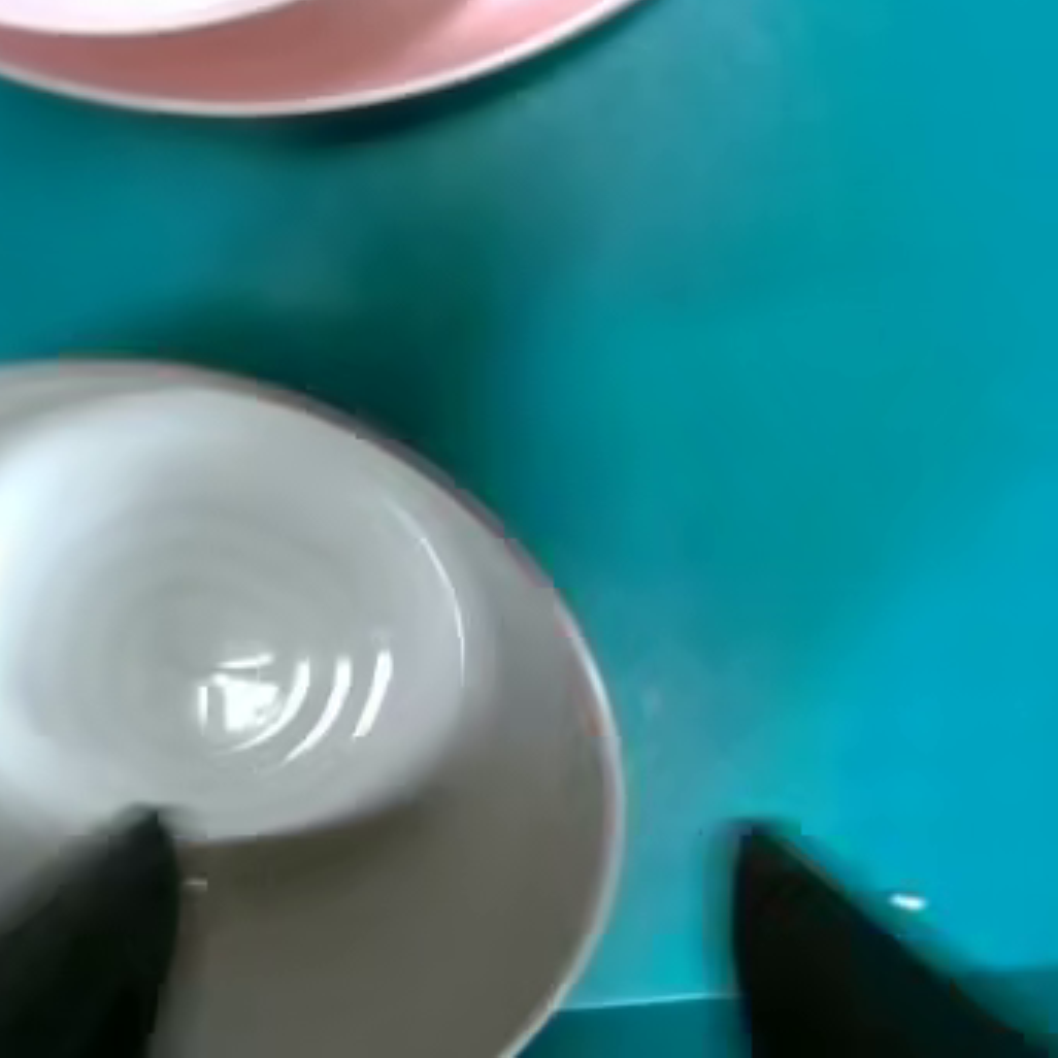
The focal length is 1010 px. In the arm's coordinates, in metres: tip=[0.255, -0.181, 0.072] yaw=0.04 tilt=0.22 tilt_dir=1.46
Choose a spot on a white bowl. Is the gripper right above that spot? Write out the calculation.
White bowl: at (119, 731)
Spot straight below the gripper: (440, 626)
Gap right in the image ≈ -0.054 m
Gap up in the image ≈ -0.022 m
Image right, in the arm's axes = (cos(yaw), sin(yaw)) = (cos(0.04), sin(0.04)) = (0.999, 0.040)
Image up, in the arm's axes = (-sin(yaw), cos(yaw)) = (-0.040, 0.999)
Move = gap right × image right + gap up × image up = -0.054 × (0.999, 0.040) + (-0.022) × (-0.040, 0.999) = (-0.053, -0.024) m
Target = tip + move = (0.255, -0.181) + (-0.053, -0.024) = (0.202, -0.205) m
Distance to move = √((-0.053)² + (-0.024)²) = 0.058 m
Lined up (within 0.02 m)? 0.058 ≥ 0.02, so no
